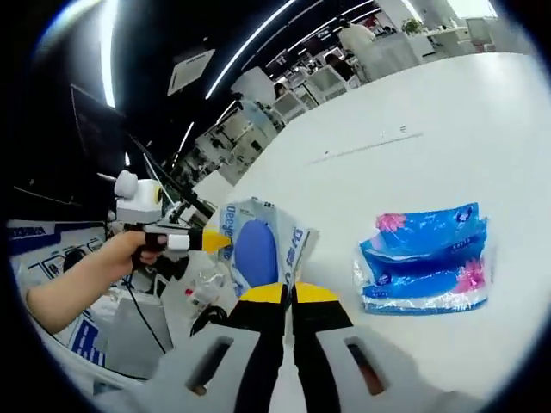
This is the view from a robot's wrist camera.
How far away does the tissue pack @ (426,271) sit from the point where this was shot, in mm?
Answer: 118 mm.
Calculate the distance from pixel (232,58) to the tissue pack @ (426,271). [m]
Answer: 4.981 m.
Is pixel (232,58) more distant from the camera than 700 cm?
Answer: No.
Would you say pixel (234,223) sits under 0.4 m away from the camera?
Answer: Yes.
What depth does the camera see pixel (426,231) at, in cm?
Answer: 14.2 cm.
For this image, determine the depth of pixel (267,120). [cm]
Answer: 348.7 cm.
